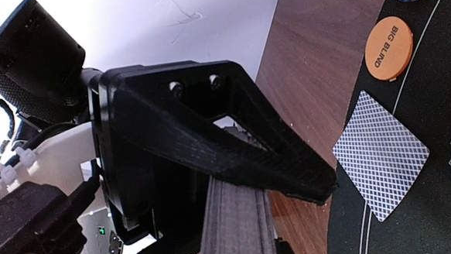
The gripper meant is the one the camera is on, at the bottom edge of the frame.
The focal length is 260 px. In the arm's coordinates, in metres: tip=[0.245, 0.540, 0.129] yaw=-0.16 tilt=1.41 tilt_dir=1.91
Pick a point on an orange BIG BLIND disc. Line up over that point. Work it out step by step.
Orange BIG BLIND disc: pixel (389, 44)
Where the gripper would land: (255, 252)
Error right in the picture ≈ 0.029 m
Error up in the picture ≈ 0.128 m
Picture right, in the arm's axes = (cos(yaw), sin(yaw)) = (cos(-0.16), sin(-0.16)) = (0.987, -0.159)
Picture up, in the arm's axes = (-sin(yaw), cos(yaw)) = (0.159, 0.987)
Move = error right * picture right + error up * picture up = 0.029 * (0.987, -0.159) + 0.128 * (0.159, 0.987) = (0.049, 0.122) m
Goal = tip + move = (0.245, 0.540) + (0.049, 0.122) = (0.294, 0.662) m
Length of the move = sqrt(0.049^2 + 0.122^2) = 0.131 m
Lined up before moving (within 0.02 m)? 0.131 >= 0.02, so no
